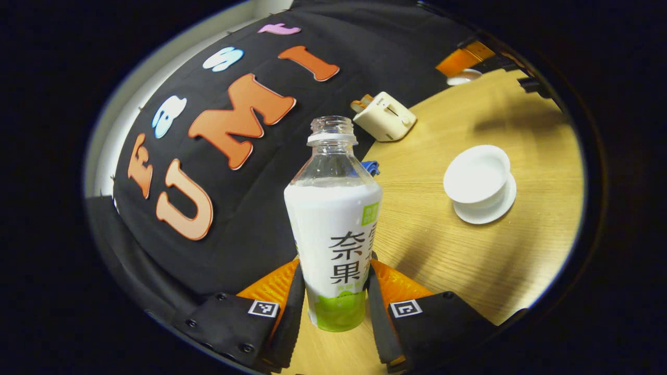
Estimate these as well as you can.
- Where along the depth axis is the point at <207, 224>, counting from the camera? I need it in metres.
- 0.469 m.
- Identify the one closer to the camera: the point at <319, 180> or the point at <262, 206>.
- The point at <319, 180>.
- How much farther from the viewer is the point at <222, 204> than the point at <338, 270>? I need it in metres.
- 0.401 m.
- Please tell me the depth of the point at <304, 81> as seen from the camera. I need it in metres.
- 0.530 m.
- Distance of the point at <304, 81> relative to the point at <319, 180>? I need it in metres.
- 0.671 m.
- Report the depth value at the point at <286, 254>. I need it in metres.
- 0.552 m.
